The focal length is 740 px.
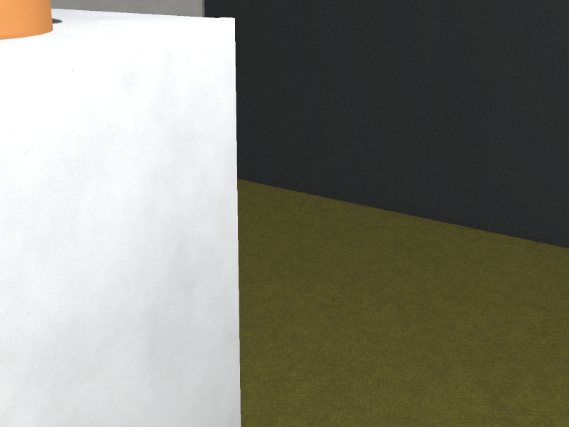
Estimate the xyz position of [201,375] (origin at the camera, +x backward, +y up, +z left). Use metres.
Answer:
(-0.442, -0.097, 0.050)

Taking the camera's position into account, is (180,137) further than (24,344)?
Yes

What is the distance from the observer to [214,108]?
406mm

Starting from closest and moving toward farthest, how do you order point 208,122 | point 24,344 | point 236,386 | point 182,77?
1. point 24,344
2. point 182,77
3. point 208,122
4. point 236,386

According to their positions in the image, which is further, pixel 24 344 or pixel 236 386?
pixel 236 386

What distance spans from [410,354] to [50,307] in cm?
242.4

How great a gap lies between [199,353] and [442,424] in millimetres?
1965

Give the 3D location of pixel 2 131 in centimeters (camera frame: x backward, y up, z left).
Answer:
(-27.3, 3.0, 10.5)

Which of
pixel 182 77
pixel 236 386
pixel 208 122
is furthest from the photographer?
pixel 236 386

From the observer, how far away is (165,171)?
1.224ft

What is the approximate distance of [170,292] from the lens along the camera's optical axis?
396mm

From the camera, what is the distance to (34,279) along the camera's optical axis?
301mm

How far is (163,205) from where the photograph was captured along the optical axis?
376 mm

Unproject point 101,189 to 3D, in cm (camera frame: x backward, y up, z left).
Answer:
(-33.0, 1.1, 8.2)

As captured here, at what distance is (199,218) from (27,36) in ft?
0.445

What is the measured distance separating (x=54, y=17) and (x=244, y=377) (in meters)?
2.173

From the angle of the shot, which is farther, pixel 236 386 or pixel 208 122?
pixel 236 386

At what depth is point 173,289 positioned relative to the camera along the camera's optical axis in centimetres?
39.8

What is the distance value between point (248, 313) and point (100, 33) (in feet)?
8.586

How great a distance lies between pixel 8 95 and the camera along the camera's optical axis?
273mm

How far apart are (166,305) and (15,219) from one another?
125mm

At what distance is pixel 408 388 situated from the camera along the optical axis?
2425 millimetres

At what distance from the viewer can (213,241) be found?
429 millimetres
